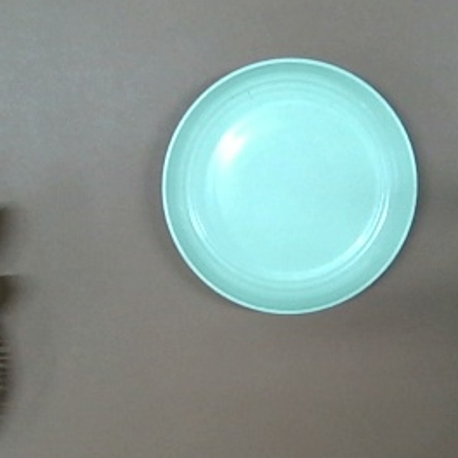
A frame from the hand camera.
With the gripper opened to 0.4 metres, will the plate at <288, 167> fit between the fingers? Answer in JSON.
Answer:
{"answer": true}
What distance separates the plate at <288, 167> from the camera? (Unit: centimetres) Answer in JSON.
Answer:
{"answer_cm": 53.9}
